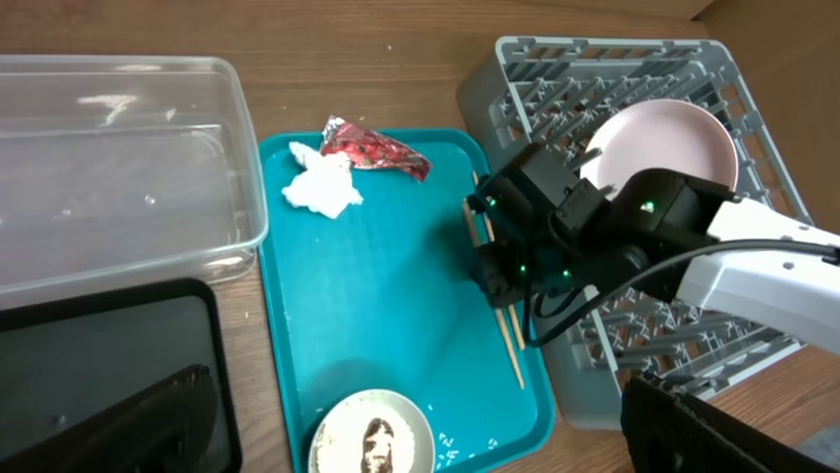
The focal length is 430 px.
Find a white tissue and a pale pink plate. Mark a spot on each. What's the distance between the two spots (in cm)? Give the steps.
White tissue: pixel (322, 191), depth ≈ 47.0 cm
Pale pink plate: pixel (663, 133), depth ≈ 53.6 cm
Offset in the image plane ≈ 42.3 cm
Depth offset = 53.6 - 47.0 = 6.6 cm
Total distance = sqrt(offset in the image plane^2 + depth offset^2) = sqrt(42.3^2 + 6.6^2) = 42.8 cm
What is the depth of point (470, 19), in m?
0.677
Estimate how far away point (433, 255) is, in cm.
52.6
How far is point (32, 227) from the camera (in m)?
0.387
